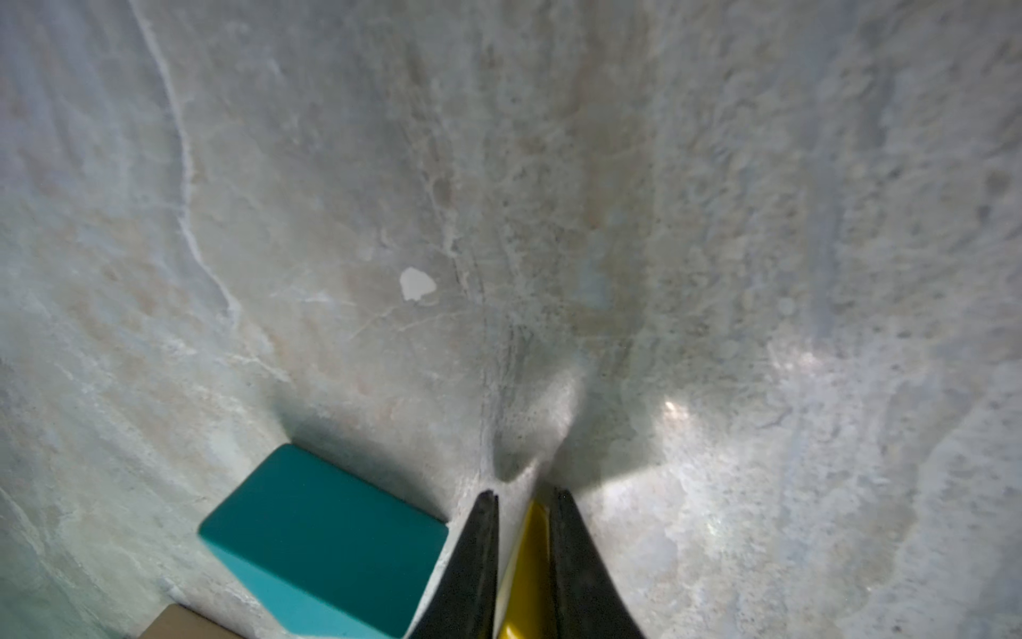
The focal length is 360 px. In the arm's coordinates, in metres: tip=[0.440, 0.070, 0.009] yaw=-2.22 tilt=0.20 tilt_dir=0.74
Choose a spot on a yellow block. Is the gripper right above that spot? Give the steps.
Yellow block: at (530, 604)
Where the gripper would land: (524, 513)
Gap right in the picture ~ 0.006 m
Gap up in the picture ~ 0.006 m, ignoring height (the point only appears below the landing spot because of the viewpoint)
Picture right, in the arm's axes = (cos(yaw), sin(yaw)) = (cos(-2.22), sin(-2.22)) = (-0.605, -0.797)
Picture up, in the arm's axes = (-sin(yaw), cos(yaw)) = (0.797, -0.605)
Move = gap right * picture right + gap up * picture up = 0.006 * (-0.605, -0.797) + 0.006 * (0.797, -0.605) = (0.001, -0.008) m
Goal = tip + move = (0.440, 0.070) + (0.001, -0.008) = (0.441, 0.062) m
Distance to move = sqrt(0.001**2 + (-0.008)**2) = 0.008 m
Lined up (within 0.02 m)? 0.008 < 0.02, so yes
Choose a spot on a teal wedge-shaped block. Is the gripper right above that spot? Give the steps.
Teal wedge-shaped block: at (331, 551)
Where the gripper would land: (524, 513)
Gap right in the picture ~ -0.049 m
Gap up in the picture ~ -0.005 m
Picture right, in the arm's axes = (cos(yaw), sin(yaw)) = (cos(-2.22), sin(-2.22)) = (-0.605, -0.797)
Picture up, in the arm's axes = (-sin(yaw), cos(yaw)) = (0.797, -0.605)
Move = gap right * picture right + gap up * picture up = -0.049 * (-0.605, -0.797) + (-0.005) * (0.797, -0.605) = (0.026, 0.042) m
Goal = tip + move = (0.440, 0.070) + (0.026, 0.042) = (0.466, 0.112) m
Distance to move = sqrt(0.026**2 + 0.042**2) = 0.049 m
Lined up (within 0.02 m)? 0.049 >= 0.02, so no
